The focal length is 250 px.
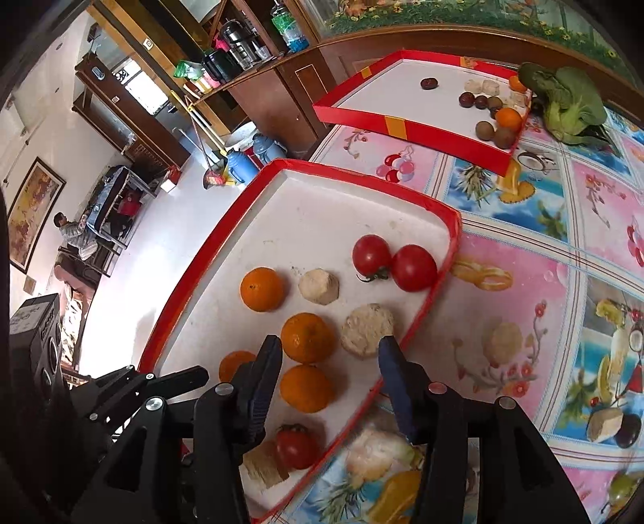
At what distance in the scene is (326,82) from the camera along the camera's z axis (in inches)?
40.33

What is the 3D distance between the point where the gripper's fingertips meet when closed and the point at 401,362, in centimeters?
4.5

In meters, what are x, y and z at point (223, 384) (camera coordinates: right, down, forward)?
(-0.038, 0.039, 0.078)

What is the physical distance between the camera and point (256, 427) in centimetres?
7.1

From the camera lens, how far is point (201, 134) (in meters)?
1.606

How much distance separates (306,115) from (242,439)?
1.490m

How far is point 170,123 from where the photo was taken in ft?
9.385

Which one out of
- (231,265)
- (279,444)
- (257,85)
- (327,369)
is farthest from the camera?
(257,85)

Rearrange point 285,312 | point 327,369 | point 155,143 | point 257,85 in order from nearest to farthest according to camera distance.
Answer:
1. point 327,369
2. point 285,312
3. point 257,85
4. point 155,143

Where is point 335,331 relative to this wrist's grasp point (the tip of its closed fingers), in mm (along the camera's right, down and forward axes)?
(4, 4, 52)

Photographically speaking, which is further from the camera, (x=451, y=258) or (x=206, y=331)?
(x=206, y=331)

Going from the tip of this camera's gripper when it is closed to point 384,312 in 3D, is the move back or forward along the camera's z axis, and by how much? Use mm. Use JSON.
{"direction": "forward", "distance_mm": 22}

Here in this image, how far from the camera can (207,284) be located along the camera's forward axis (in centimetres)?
24.5

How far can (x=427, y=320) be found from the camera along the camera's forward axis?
0.167m

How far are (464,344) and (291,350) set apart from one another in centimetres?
11.9

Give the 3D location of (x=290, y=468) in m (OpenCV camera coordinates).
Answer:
(-0.029, 0.145, 0.145)

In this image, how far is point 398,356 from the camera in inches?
3.93

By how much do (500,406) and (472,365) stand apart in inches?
3.49

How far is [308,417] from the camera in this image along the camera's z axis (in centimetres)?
16.1

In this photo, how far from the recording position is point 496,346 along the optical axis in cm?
12.1

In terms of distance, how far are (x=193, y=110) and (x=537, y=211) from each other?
2.026 metres

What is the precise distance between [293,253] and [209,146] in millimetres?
2253

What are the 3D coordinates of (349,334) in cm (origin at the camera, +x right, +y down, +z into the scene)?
(1.3, 3.6, 15.2)

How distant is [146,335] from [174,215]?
1.239m

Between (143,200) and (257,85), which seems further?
(143,200)

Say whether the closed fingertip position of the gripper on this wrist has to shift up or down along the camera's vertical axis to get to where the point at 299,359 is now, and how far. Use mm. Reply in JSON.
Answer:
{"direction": "down", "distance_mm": 19}

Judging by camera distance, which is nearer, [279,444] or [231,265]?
[279,444]
